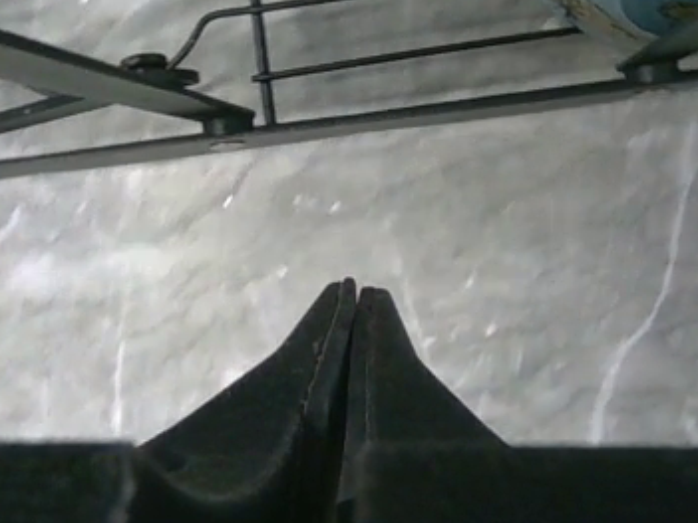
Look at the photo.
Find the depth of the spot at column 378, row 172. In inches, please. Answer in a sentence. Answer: The spot at column 378, row 172 appears at a camera distance of 10 in.
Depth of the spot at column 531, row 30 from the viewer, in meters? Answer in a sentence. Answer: The spot at column 531, row 30 is at a depth of 0.24 m.
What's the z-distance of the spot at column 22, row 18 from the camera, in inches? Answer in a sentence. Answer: The spot at column 22, row 18 is at a depth of 10 in.
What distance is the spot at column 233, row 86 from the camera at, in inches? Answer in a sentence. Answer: Along the camera's viewing axis, the spot at column 233, row 86 is 10 in out.
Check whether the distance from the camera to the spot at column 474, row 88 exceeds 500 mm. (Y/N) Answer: N
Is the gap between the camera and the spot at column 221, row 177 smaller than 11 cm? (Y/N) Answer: N
